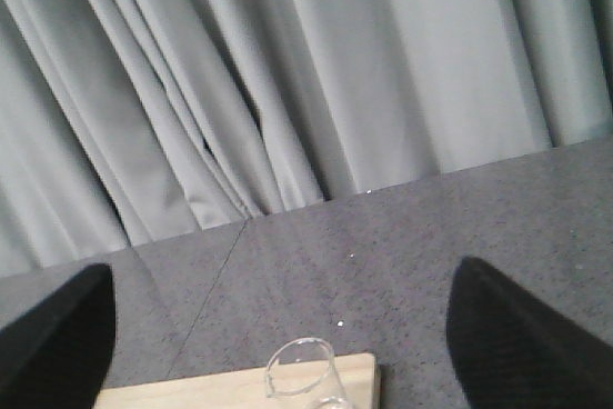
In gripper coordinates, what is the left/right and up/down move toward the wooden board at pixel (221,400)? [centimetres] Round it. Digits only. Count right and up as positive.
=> -5, -28
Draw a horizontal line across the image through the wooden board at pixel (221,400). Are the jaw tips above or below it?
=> above
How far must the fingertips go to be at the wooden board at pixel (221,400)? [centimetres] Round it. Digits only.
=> 38
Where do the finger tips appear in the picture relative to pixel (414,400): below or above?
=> above
